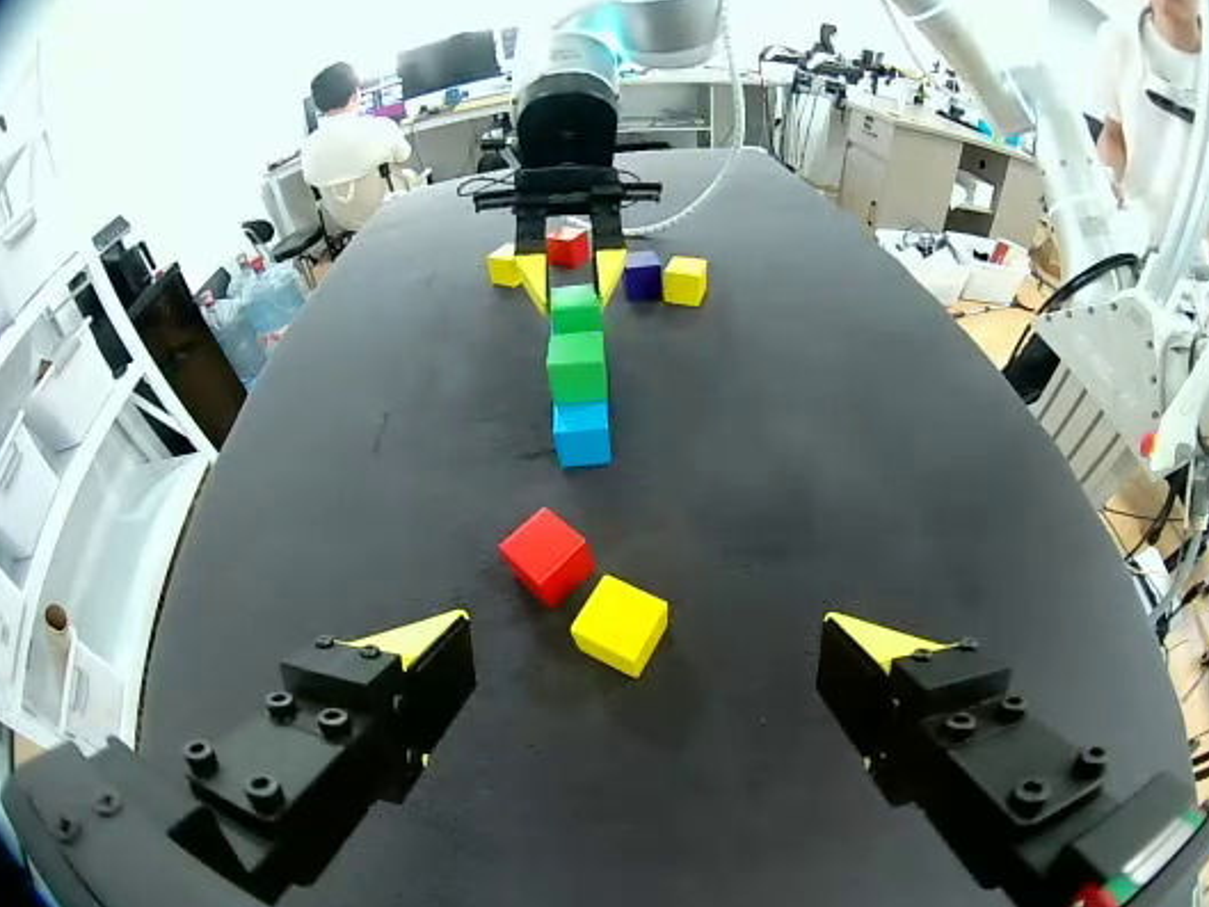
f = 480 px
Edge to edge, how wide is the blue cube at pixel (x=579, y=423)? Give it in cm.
3.1
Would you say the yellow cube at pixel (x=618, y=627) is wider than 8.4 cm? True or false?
false
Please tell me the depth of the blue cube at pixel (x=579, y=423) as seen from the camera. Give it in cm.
26.5
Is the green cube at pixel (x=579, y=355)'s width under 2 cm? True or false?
false
